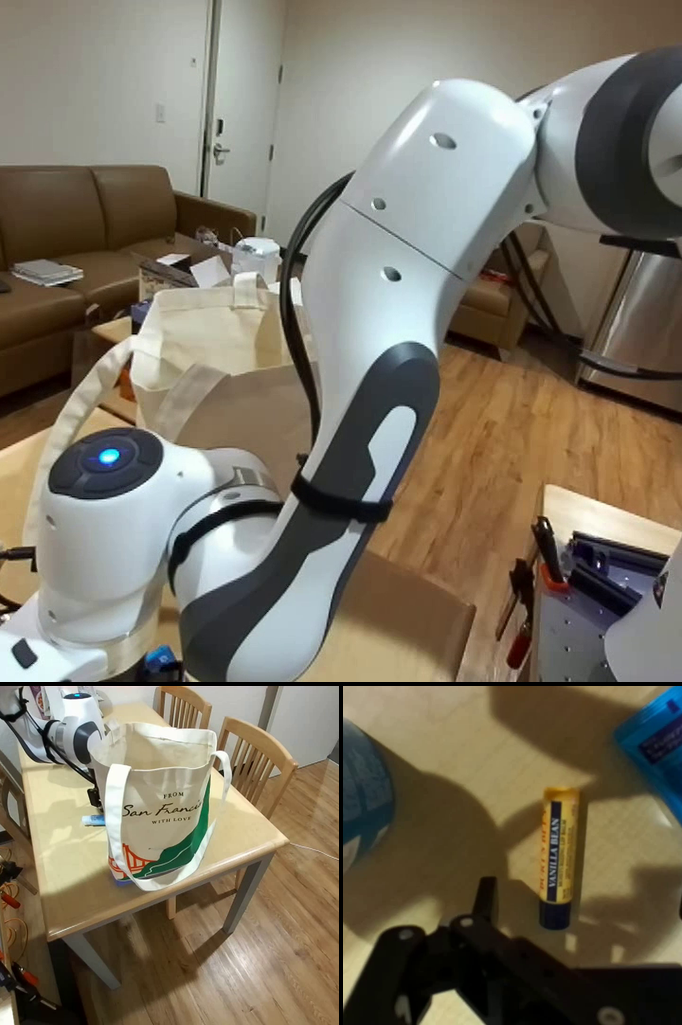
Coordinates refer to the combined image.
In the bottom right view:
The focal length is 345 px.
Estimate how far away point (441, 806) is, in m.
0.164
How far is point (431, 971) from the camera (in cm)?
11.2
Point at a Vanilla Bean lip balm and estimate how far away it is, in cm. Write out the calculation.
Pixel: (556, 855)
Edges: (553, 929), (562, 787)
Span in pixels = √((562 − 553)² + (929 − 787)²) = 142 px
Real span ≈ 6.7 cm
Distance = focal length × real span ÷ span in pixels = 345 × 6.7 ÷ 142 = 16.3 cm
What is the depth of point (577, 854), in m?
0.169
